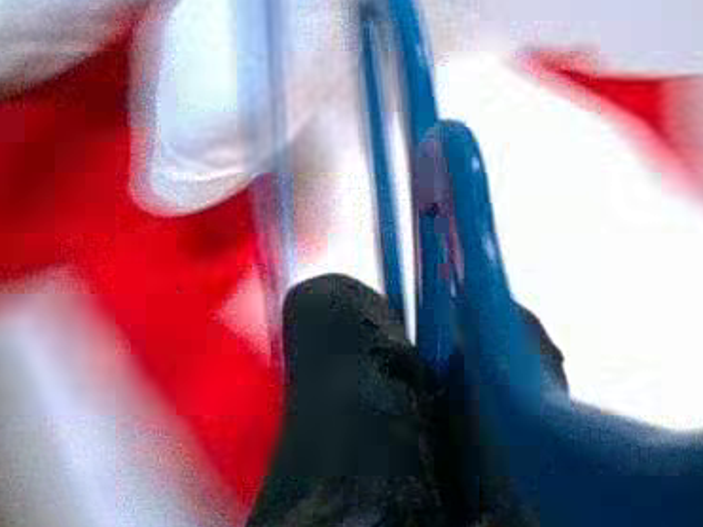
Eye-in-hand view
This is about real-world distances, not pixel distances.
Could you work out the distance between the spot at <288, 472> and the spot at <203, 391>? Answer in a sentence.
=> A straight line from the spot at <288, 472> to the spot at <203, 391> would be 22.5 centimetres long.
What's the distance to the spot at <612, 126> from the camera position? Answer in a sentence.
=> The depth of the spot at <612, 126> is 38.2 centimetres.
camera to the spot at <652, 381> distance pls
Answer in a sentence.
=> The estimated depth of the spot at <652, 381> from the camera is 35.6 centimetres.
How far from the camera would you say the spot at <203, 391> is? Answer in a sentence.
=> The distance from the camera to the spot at <203, 391> is 28.4 centimetres.
